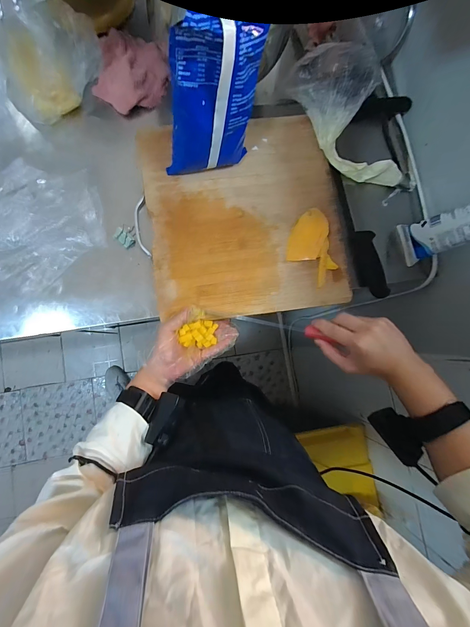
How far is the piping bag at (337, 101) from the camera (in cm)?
49.3
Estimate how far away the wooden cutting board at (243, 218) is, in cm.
49.4
